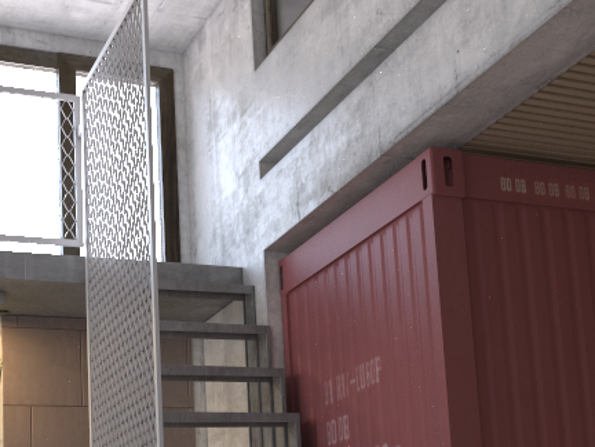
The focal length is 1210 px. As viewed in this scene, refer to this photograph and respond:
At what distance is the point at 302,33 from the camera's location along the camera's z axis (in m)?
6.97

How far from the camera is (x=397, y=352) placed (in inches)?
230

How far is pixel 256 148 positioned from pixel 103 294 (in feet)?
4.67

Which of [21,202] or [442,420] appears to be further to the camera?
[21,202]

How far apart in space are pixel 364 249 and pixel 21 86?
3.31 metres

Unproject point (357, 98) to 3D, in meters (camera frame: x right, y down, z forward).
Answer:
(0.31, -0.62, 6.22)

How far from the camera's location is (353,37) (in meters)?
6.32

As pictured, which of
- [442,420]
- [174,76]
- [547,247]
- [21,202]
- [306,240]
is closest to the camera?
[442,420]

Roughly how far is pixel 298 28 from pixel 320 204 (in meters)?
1.10

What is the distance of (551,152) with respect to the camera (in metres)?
5.96

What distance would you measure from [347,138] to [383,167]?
0.32 metres

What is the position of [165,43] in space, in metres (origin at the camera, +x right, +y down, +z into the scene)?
(-0.91, -1.24, 8.92)

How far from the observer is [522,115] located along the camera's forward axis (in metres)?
5.51

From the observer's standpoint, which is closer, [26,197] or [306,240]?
[306,240]

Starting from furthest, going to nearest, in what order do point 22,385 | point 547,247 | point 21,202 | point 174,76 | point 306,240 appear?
1. point 174,76
2. point 21,202
3. point 22,385
4. point 306,240
5. point 547,247

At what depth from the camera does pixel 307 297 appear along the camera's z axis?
6948 millimetres

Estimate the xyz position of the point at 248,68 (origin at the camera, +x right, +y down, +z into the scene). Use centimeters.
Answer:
(-29, -94, 777)

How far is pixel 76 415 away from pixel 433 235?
3208mm

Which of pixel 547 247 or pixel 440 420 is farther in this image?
pixel 547 247

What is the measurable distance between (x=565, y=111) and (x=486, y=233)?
2.19ft

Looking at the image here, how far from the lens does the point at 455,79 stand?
5.28 metres

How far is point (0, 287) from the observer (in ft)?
23.7

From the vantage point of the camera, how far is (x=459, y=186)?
5.66 metres
